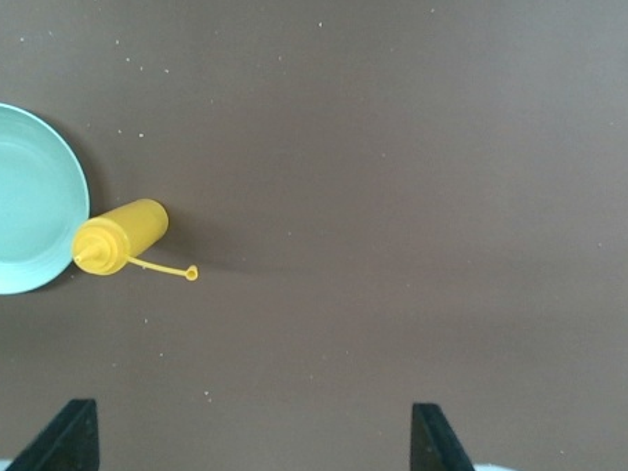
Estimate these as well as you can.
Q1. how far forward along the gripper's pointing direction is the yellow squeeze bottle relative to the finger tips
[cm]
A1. 26.3

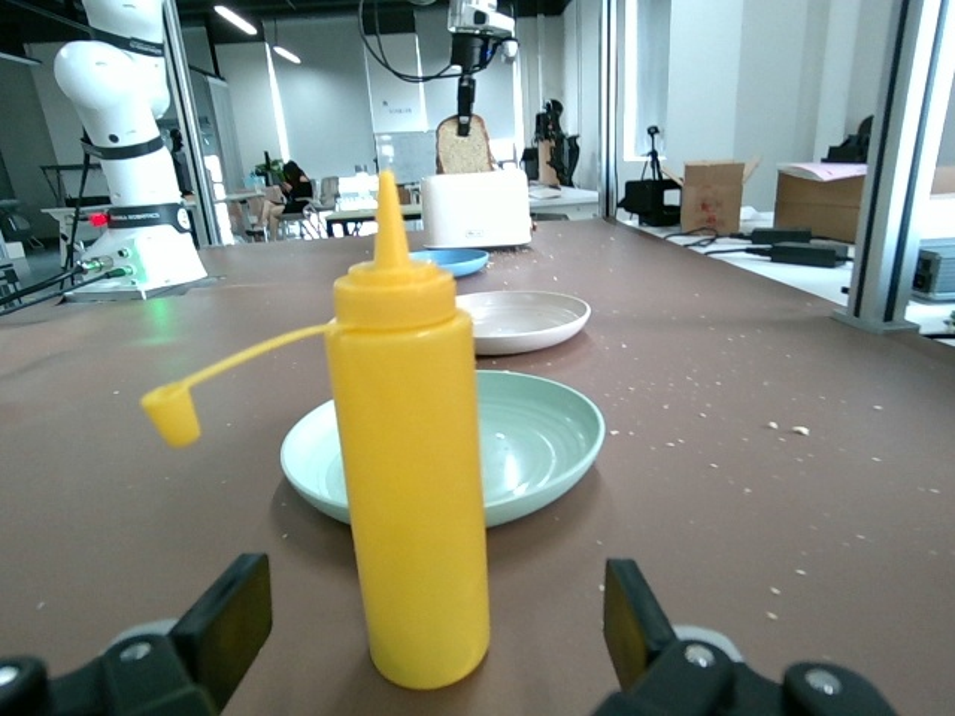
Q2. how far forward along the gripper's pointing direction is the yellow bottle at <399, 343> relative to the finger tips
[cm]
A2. 1.2

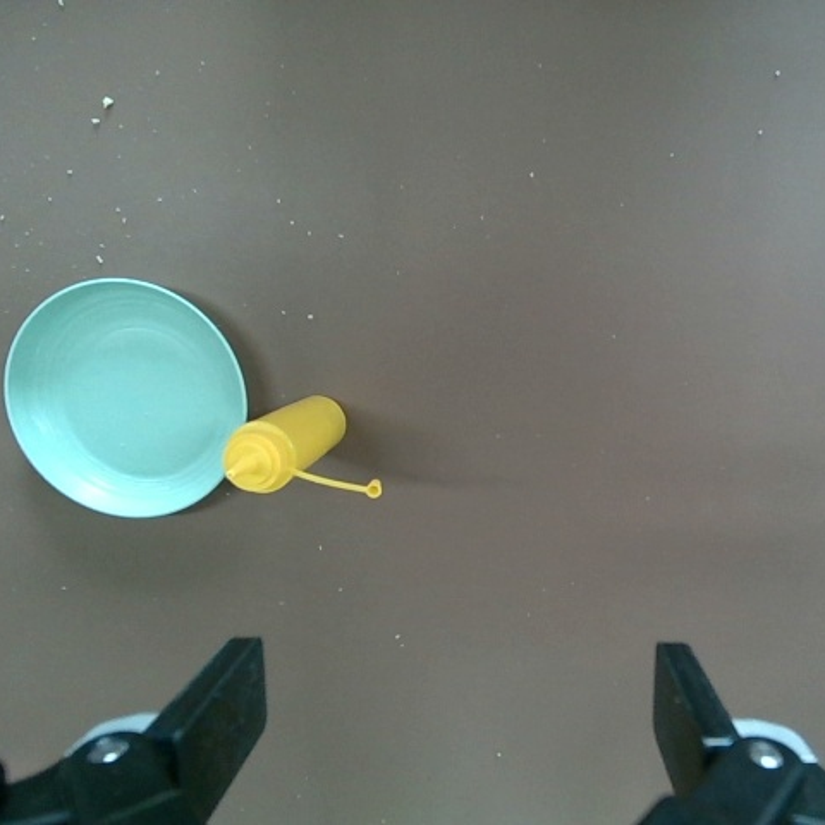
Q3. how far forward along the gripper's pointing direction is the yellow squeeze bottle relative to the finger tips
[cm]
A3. 25.9

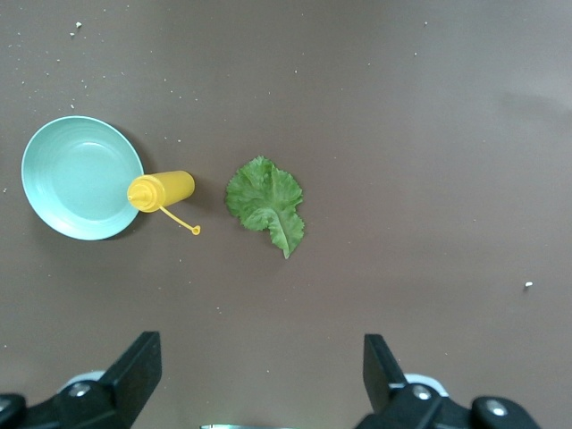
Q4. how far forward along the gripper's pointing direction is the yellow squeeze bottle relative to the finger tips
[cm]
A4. 27.2

